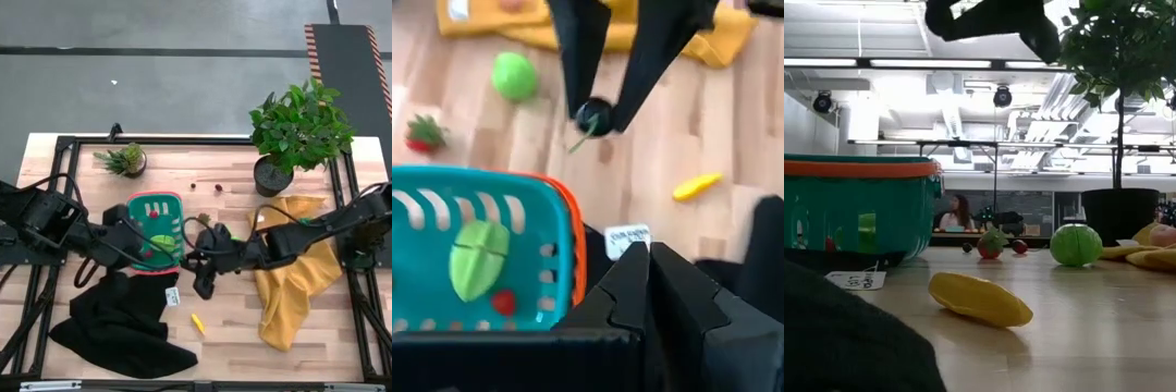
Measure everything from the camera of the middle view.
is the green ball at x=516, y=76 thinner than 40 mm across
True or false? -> false
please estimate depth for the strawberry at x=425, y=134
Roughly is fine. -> 372 mm
